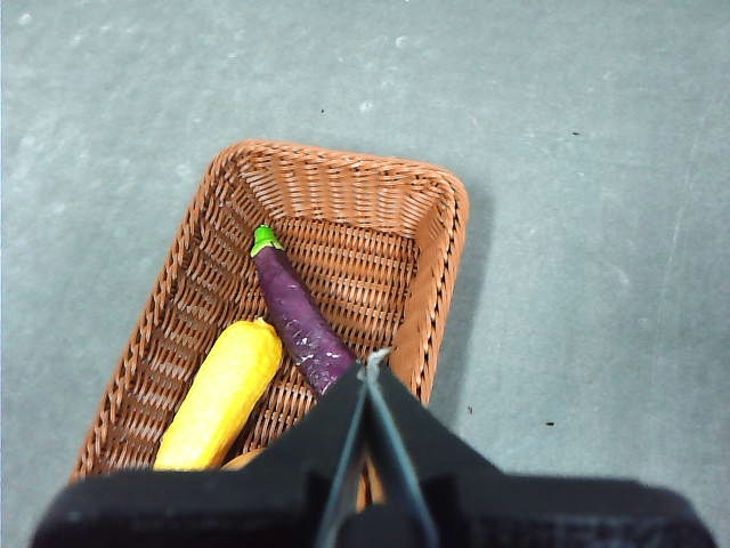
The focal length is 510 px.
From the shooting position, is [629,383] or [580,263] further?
[580,263]

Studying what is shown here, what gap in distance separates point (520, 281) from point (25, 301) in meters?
0.40

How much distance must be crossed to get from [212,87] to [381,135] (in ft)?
0.58

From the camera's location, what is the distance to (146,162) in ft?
1.53

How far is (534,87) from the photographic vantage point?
464 millimetres

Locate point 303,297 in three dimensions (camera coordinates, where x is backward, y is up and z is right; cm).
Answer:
(-34.8, -1.7, -4.8)

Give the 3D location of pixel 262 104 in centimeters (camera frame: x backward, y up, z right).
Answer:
(-48.4, 15.8, -10.4)

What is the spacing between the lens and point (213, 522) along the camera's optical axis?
5.2 cm

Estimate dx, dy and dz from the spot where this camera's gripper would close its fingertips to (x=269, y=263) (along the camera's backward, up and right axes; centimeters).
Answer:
(-23.1, 3.2, -7.4)

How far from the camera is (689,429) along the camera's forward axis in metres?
0.34

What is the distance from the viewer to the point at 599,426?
343mm

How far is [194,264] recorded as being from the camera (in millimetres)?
350

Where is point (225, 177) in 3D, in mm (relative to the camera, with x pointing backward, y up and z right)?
(-373, 69, -108)

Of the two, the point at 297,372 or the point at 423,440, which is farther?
the point at 297,372

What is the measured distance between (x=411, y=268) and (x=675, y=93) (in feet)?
0.93

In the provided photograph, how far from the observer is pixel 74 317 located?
409 mm

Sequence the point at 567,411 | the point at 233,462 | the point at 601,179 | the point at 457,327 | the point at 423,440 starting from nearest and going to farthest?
the point at 423,440
the point at 233,462
the point at 567,411
the point at 457,327
the point at 601,179

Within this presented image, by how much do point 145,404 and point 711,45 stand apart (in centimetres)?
55.3

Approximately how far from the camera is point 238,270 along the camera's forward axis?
1.289 feet

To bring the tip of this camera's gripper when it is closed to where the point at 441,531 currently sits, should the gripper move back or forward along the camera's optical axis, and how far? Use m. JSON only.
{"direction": "back", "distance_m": 0.071}

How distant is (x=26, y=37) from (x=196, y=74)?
215 millimetres

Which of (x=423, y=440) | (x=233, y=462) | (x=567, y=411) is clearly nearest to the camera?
(x=423, y=440)

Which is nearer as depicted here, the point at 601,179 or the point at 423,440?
the point at 423,440

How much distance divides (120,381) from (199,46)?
363 mm

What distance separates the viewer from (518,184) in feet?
1.40

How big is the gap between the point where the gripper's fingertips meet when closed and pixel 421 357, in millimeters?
176

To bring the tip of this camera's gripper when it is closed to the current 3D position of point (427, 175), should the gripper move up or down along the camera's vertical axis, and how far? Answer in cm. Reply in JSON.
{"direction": "up", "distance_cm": 9.4}
